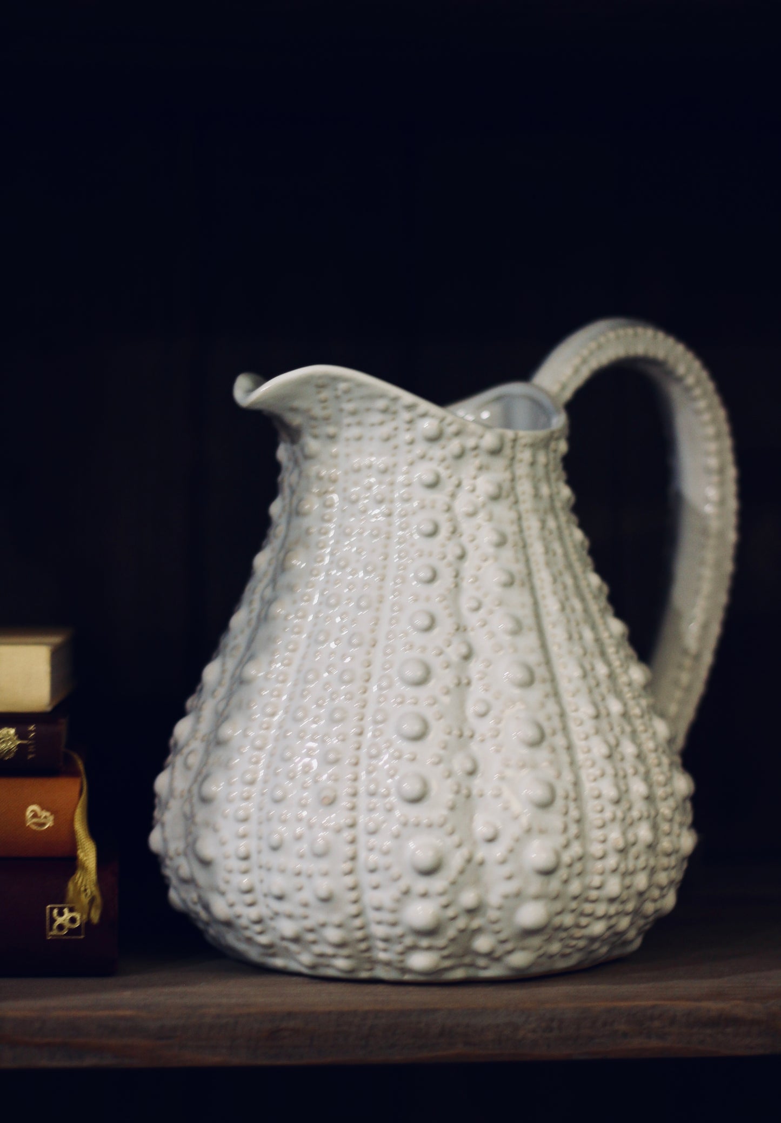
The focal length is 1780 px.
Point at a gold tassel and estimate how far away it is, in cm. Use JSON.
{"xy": [85, 859], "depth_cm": 66.9}
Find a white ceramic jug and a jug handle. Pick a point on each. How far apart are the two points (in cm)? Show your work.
White ceramic jug: pixel (447, 689), depth ≈ 65.1 cm
Jug handle: pixel (690, 498), depth ≈ 77.4 cm
Gap in the image plane ≈ 13.3 cm
Depth gap = 77.4 − 65.1 = 12.3 cm
Total distance = √(gap in the image plane² + depth gap²) = √(13.3² + 12.3²) = 18.1 cm
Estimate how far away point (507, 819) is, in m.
0.63
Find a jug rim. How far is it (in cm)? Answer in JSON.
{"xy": [285, 381], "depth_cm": 66.7}
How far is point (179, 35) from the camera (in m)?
0.73
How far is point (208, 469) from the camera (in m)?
0.87
